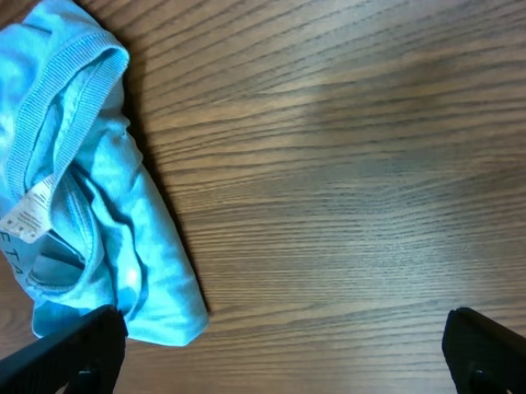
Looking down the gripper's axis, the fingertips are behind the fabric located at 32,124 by 128 mm.
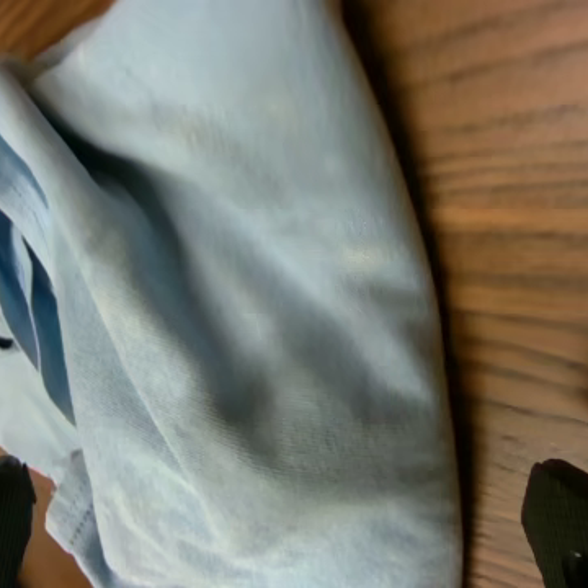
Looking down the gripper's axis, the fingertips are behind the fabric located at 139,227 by 66 mm.
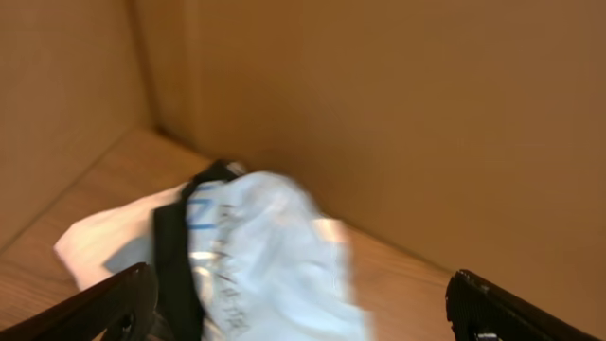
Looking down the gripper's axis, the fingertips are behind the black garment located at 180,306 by 140 mm.
